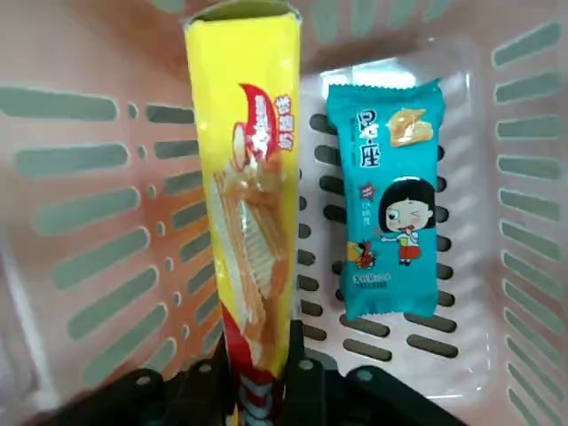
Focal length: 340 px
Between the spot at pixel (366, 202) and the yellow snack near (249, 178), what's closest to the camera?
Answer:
the yellow snack near (249, 178)
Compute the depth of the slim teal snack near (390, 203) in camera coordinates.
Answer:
170 mm
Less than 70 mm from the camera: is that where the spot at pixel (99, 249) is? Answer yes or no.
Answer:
no
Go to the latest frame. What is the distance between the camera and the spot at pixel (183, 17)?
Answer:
124 mm
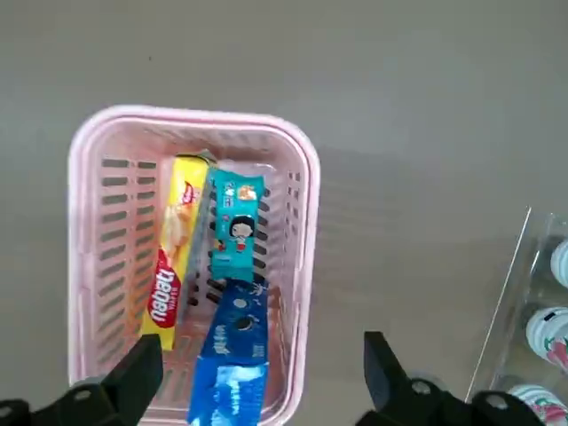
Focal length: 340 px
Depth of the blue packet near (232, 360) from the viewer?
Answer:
264 mm
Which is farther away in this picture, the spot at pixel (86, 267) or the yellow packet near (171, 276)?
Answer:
the yellow packet near (171, 276)
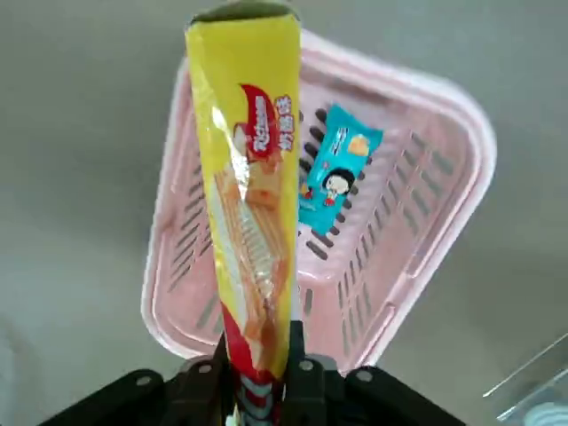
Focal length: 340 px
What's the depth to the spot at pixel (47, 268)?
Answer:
488 mm
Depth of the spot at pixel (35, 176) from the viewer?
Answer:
428 mm
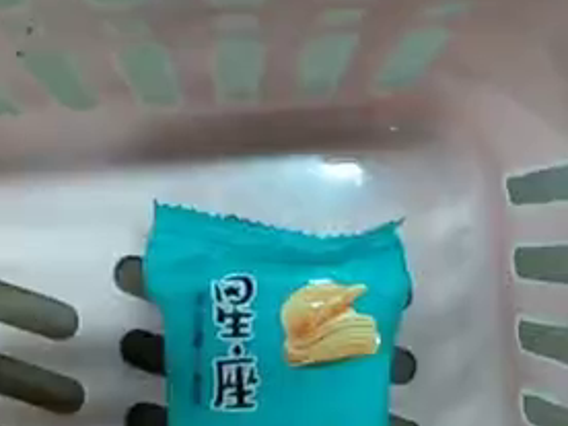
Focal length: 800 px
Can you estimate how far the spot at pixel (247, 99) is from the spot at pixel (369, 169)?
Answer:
38 mm
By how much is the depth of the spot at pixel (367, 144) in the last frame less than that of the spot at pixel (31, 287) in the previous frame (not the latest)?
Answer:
315 mm
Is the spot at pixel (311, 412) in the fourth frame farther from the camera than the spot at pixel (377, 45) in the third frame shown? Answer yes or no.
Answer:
no
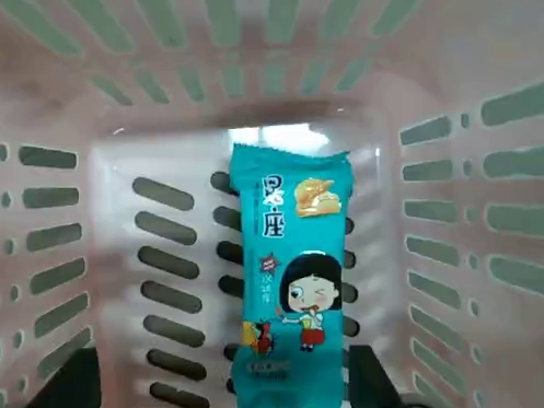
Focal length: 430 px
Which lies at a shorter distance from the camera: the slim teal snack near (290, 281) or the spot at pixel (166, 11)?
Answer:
the spot at pixel (166, 11)
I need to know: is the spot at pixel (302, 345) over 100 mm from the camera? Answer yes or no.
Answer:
yes
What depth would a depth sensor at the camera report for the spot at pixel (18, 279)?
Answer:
147 mm
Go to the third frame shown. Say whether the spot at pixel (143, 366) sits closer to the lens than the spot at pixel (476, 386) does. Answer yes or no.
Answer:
no
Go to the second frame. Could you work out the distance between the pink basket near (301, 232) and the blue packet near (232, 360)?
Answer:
114 mm
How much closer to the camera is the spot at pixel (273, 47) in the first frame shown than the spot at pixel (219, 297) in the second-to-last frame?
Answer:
66 mm
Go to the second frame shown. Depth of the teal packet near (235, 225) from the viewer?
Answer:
394 mm
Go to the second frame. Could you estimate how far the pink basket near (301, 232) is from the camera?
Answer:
279 mm
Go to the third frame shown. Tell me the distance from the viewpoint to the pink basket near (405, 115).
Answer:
326 mm
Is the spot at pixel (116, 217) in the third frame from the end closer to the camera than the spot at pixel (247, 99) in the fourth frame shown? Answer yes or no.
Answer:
no
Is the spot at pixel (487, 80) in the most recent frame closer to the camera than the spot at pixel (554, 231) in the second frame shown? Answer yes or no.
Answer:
yes
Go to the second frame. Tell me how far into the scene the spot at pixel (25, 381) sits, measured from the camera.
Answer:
448 mm
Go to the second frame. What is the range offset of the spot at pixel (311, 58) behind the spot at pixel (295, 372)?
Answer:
114 mm
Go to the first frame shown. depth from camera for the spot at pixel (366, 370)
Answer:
103 mm
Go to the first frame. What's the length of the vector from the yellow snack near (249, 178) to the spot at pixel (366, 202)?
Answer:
85 mm
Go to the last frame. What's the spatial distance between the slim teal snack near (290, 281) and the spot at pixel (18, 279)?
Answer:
108 mm
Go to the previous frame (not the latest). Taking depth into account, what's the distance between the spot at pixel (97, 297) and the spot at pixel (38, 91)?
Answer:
55 mm
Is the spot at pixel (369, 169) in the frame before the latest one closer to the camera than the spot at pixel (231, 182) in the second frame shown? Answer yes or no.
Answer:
yes
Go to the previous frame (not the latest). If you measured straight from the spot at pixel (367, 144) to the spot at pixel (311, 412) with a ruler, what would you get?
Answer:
67 mm
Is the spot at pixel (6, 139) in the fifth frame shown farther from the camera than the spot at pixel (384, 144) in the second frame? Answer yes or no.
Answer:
no
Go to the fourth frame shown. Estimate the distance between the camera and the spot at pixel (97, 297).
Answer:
197 mm
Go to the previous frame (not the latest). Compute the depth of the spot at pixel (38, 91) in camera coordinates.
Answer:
167 mm
